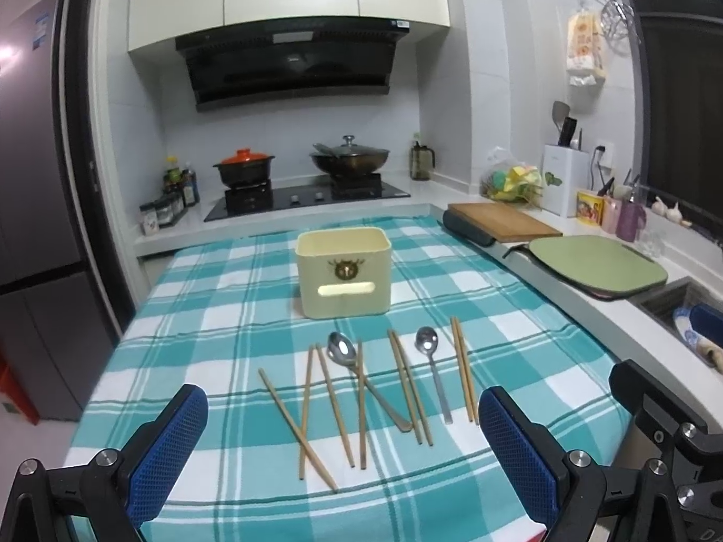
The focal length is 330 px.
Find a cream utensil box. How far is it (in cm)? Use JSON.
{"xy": [344, 264], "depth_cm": 52.0}
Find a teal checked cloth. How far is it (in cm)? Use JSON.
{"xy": [429, 518], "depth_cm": 24.9}
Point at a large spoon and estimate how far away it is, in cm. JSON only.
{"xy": [339, 347], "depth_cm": 46.8}
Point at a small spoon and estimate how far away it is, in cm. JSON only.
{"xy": [427, 340], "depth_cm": 47.2}
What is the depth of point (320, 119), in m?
1.354
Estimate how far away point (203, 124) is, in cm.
125.3
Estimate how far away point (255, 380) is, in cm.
44.0
